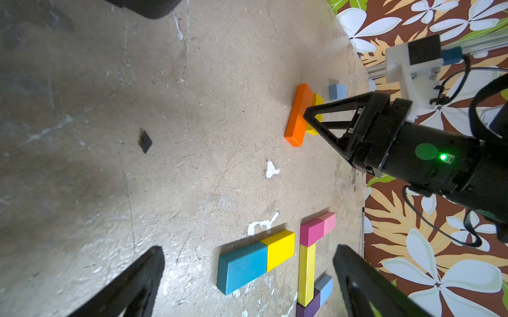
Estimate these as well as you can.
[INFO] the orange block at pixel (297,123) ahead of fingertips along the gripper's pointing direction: 7.3 inches
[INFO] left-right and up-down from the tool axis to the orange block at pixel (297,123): 2.5 inches to the right / 0.5 inches up
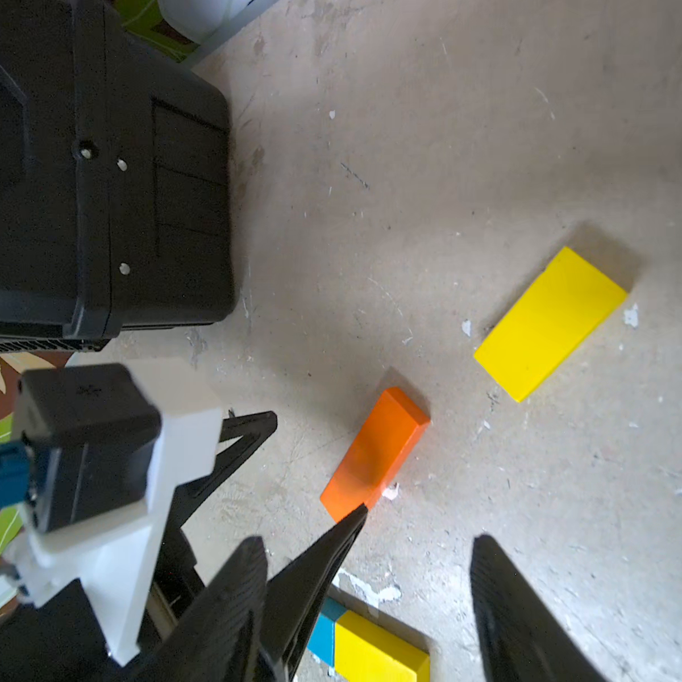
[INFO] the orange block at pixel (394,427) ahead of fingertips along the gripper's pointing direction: 4.3 inches
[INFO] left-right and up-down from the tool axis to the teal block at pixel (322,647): 1.1 inches to the left / 7.6 inches down
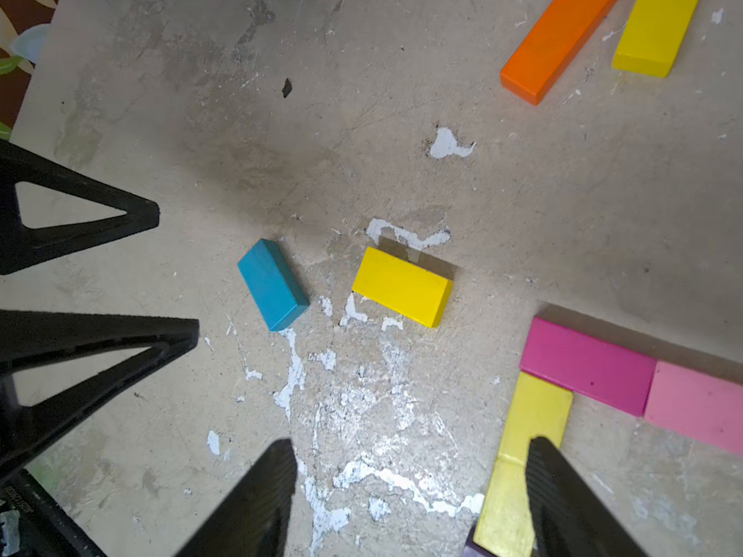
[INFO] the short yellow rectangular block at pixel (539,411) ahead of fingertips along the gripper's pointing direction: 3.1 inches
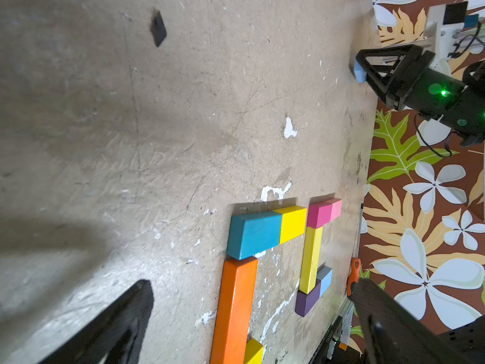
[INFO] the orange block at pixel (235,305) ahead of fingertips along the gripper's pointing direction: 1.6 inches
